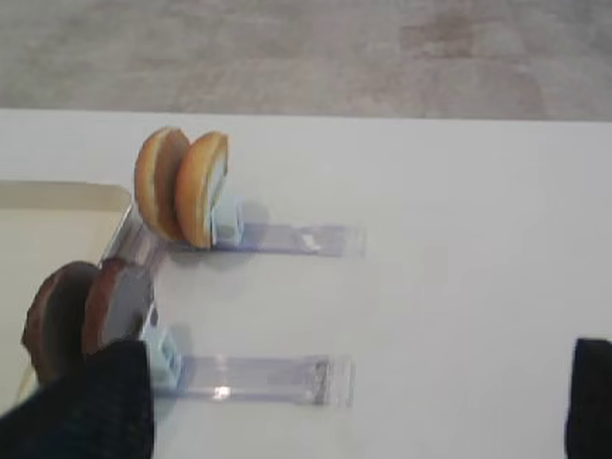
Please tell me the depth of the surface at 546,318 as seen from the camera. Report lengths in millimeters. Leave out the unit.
502
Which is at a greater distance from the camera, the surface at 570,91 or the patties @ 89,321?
surface at 570,91
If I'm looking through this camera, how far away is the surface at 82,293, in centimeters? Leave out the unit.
45.7
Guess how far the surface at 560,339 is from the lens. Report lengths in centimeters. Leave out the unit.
48.5
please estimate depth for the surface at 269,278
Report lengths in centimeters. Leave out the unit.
55.9
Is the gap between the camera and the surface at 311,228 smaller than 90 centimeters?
yep
